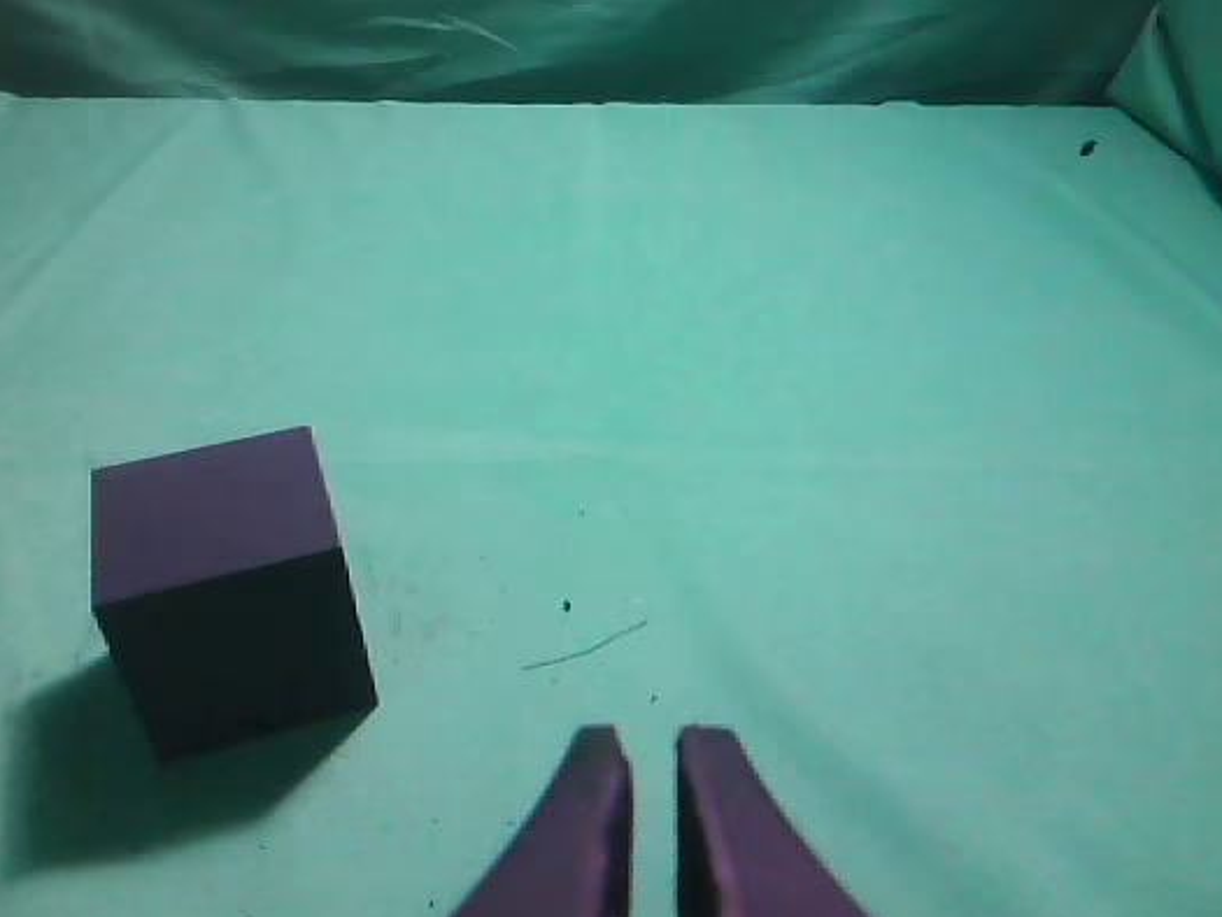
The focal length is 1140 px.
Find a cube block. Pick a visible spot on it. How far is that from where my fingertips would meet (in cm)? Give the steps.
Where the fingertips would meet: at (641, 716), depth ≈ 12.1 cm
Cube block: at (224, 613), depth ≈ 26.9 cm
Ahead = object depth − fingertip depth = 26.9 − 12.1 = 14.8 cm
Right of the fingertips ≈ -9.9 cm
Down from the fingertips ≈ 0.7 cm
Distance = √(ahead² + right² + down²) = √(14.8² + (-9.9)² + 0.7²) = 17.8 cm
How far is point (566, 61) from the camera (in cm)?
68.6
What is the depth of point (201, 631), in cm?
27.0
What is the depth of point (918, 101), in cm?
68.9
